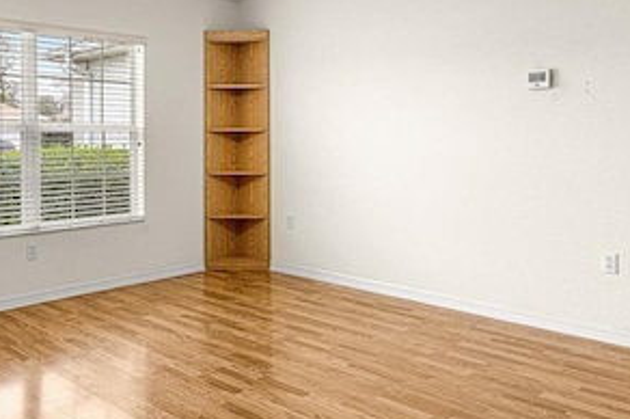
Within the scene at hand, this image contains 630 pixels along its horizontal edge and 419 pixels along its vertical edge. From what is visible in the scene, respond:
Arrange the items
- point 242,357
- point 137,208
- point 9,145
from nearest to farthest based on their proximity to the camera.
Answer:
point 242,357
point 9,145
point 137,208

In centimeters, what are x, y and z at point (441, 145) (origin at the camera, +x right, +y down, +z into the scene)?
(89, -49, 463)

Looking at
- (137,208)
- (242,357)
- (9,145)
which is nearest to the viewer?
(242,357)

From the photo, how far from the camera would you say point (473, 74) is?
442cm

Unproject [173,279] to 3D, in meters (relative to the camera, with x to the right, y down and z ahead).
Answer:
(-1.27, 0.60, 5.38)

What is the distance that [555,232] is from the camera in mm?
4201

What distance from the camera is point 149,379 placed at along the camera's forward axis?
10.6ft

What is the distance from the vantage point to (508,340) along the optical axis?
4.05 m

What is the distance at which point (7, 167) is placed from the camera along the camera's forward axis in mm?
4268

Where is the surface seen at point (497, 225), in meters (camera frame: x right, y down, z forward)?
(1.21, 0.08, 4.42)

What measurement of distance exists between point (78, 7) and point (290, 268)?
2930 millimetres

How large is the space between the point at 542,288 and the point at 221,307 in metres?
2.18

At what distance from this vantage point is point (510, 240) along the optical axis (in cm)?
438

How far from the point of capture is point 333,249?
5377 millimetres

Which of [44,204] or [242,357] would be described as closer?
[242,357]

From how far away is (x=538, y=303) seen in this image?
432 centimetres

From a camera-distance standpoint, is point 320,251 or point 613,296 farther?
point 320,251

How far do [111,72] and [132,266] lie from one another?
65.3 inches

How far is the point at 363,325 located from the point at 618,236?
64.2 inches

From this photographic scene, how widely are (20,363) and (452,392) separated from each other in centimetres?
229

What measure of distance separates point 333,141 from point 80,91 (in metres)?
2.15

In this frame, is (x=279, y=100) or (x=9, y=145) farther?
(x=279, y=100)

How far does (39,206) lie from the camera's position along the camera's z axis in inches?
177
